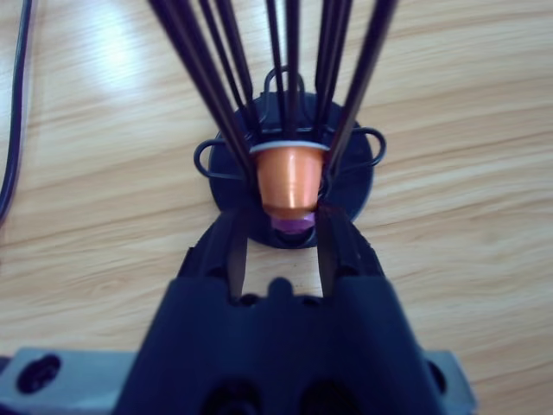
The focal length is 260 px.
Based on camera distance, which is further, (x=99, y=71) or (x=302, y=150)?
(x=99, y=71)

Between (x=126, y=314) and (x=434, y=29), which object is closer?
(x=126, y=314)

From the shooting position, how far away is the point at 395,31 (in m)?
0.19

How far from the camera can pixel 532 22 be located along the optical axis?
7.52 inches

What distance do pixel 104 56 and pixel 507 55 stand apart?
1.022 ft

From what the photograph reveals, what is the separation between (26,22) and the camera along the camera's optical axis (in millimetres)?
206

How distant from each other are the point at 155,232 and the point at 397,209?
164 mm

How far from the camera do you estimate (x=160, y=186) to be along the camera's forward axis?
7.10 inches

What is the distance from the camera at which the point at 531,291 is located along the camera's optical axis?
15.7 cm

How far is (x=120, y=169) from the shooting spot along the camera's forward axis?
0.18m

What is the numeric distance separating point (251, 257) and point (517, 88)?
22.7 cm

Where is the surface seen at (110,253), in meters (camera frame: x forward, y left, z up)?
(0.173, 0.117, -0.023)

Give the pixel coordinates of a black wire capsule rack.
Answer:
(292,104)

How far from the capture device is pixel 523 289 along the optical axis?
157mm

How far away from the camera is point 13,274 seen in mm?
174

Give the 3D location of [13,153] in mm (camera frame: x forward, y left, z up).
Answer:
(186, 203, 50)

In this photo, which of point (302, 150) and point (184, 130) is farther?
point (184, 130)

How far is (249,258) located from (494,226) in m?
0.16
